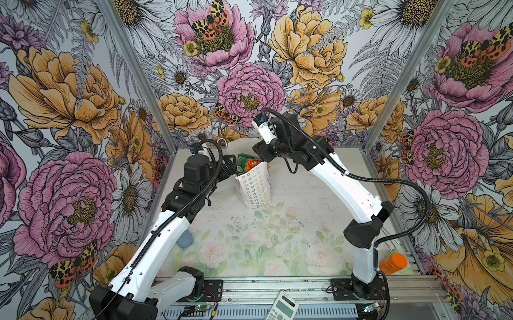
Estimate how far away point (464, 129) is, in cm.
67.8
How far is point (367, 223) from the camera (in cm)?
47.4
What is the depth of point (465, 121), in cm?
67.5
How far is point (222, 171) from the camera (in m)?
0.64
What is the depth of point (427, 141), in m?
0.83
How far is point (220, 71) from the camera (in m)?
0.93
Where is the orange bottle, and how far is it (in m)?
(395, 262), 0.724 m
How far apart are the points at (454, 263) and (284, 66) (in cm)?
99.8
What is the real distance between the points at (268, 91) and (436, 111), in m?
0.69
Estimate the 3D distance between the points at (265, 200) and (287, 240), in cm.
19.7
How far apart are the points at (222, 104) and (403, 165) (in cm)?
93.8
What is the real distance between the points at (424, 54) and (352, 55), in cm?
28.0
